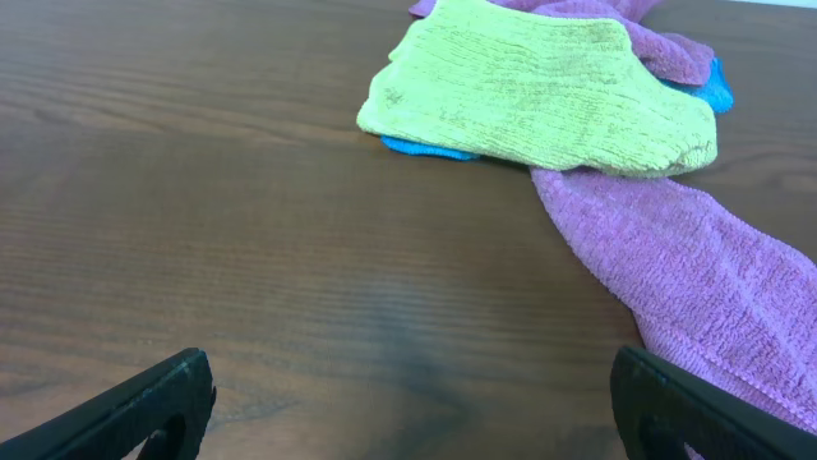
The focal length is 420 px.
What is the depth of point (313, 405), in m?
0.198
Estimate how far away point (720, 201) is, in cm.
30.4
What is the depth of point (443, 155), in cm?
30.2
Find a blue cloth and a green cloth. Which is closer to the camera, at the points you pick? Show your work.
Blue cloth: at (716, 91), depth ≈ 36.4 cm
Green cloth: at (520, 87), depth ≈ 29.4 cm
Comparison: 29.4 < 36.4
Closer to the camera: green cloth
